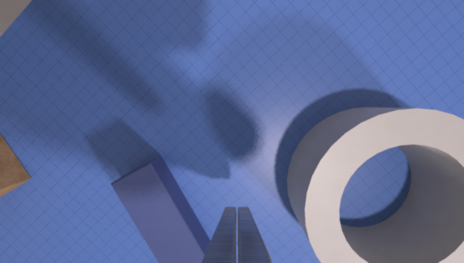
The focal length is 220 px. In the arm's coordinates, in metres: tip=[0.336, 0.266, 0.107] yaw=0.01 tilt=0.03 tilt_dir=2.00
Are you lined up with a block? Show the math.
Block: pixel (162, 213)
Spot straight below the gripper: (237, 184)
Error right in the image ~ -0.053 m
Error up in the image ~ -0.013 m
Image right, in the arm's axes = (cos(yaw), sin(yaw)) = (cos(0.01), sin(0.01)) = (1.000, 0.010)
Image up, in the arm's axes = (-sin(yaw), cos(yaw)) = (-0.010, 1.000)
Move = error right * image right + error up * image up = -0.053 * (1.000, 0.010) + (-0.013) * (-0.010, 1.000) = (-0.053, -0.014) m
New position = tip + move = (0.336, 0.266) + (-0.053, -0.014) = (0.283, 0.252) m
Length of the move = sqrt((-0.053)**2 + (-0.014)**2) = 0.055 m
Lined up (within 0.02 m)? 0.055 >= 0.02, so no
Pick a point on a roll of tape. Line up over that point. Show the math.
Roll of tape: pixel (424, 204)
Spot straight below the gripper: (237, 184)
Error right in the image ~ 0.133 m
Error up in the image ~ -0.008 m
Image right, in the arm's axes = (cos(yaw), sin(yaw)) = (cos(0.01), sin(0.01)) = (1.000, 0.010)
Image up, in the arm's axes = (-sin(yaw), cos(yaw)) = (-0.010, 1.000)
Move = error right * image right + error up * image up = 0.133 * (1.000, 0.010) + (-0.008) * (-0.010, 1.000) = (0.133, -0.007) m
New position = tip + move = (0.336, 0.266) + (0.133, -0.007) = (0.469, 0.259) m
Length of the move = sqrt(0.133**2 + (-0.007)**2) = 0.133 m
Lined up already (within 0.02 m)? 0.133 >= 0.02, so no
